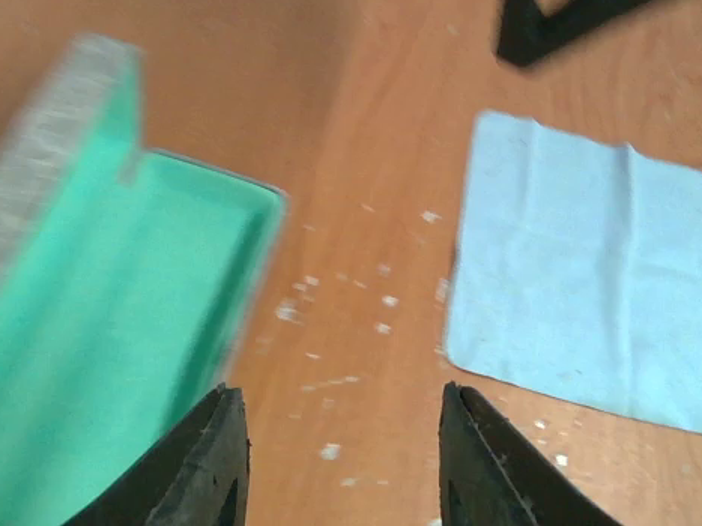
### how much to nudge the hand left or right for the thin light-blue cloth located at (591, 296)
11.3 cm to the right

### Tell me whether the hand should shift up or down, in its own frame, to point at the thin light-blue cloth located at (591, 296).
down

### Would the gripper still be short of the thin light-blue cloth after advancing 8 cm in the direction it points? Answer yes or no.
yes

